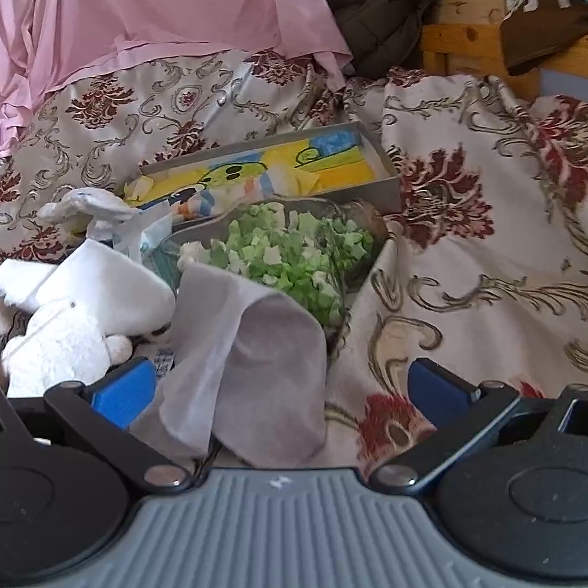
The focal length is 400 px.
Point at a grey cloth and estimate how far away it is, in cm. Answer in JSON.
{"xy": [248, 375], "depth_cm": 20.3}
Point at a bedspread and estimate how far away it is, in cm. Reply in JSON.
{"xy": [541, 259], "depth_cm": 24.9}
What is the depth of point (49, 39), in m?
0.824
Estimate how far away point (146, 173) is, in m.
0.573
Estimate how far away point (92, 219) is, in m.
0.360
